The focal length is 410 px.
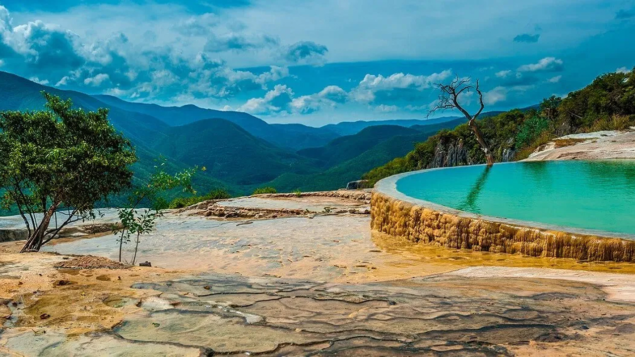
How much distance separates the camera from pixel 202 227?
518 inches

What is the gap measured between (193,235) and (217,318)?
364 inches

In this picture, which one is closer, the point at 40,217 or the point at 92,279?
the point at 92,279

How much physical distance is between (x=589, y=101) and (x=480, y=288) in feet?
132

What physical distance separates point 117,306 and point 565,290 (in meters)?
3.89

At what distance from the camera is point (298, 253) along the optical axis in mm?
8492

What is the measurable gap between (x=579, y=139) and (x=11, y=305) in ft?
80.2

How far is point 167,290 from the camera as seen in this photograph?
3.79m

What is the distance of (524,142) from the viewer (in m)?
38.2

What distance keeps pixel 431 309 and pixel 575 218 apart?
5805 mm

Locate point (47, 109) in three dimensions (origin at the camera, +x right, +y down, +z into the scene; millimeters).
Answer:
(-6079, -1546, 9227)

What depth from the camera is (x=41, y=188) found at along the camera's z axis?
335 inches

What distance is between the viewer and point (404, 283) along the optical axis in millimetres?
4539

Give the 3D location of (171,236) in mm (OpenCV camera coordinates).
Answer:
(-4201, 1682, 11828)

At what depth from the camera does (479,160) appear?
45.3m

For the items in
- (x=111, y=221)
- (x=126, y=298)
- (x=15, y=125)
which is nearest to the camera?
(x=126, y=298)

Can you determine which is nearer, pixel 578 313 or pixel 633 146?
pixel 578 313

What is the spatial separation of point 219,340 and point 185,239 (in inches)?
364

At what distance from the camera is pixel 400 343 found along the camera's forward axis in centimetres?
249

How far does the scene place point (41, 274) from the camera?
4609 mm

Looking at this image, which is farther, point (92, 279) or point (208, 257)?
point (208, 257)

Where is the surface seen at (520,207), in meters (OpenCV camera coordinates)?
(4.34, 0.61, 8.77)

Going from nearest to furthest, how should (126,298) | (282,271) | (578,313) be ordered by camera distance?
1. (578,313)
2. (126,298)
3. (282,271)
